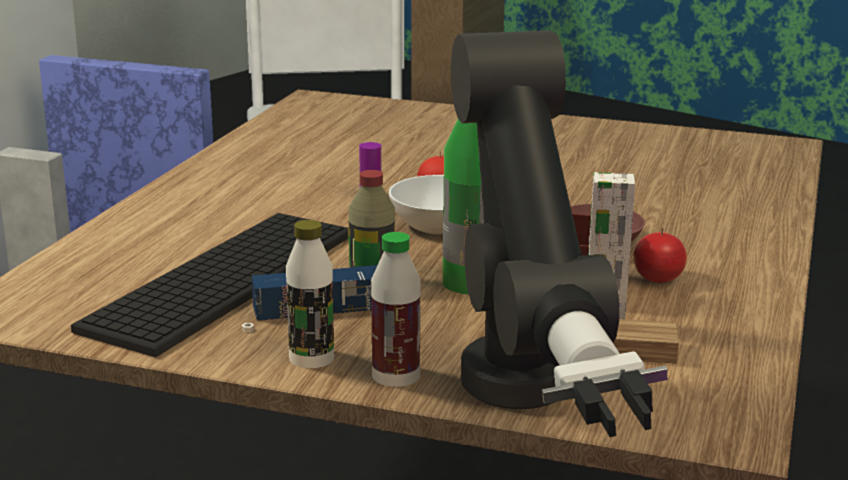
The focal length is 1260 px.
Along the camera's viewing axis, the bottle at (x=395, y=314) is four feet out.
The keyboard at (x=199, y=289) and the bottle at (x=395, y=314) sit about one foot from each other.
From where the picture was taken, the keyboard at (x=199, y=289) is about five feet away.
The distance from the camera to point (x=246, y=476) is eight feet.
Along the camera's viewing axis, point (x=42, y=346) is five feet out.
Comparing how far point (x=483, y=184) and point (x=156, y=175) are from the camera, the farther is point (x=156, y=175).
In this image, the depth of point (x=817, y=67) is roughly fifteen feet.
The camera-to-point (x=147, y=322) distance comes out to five feet.
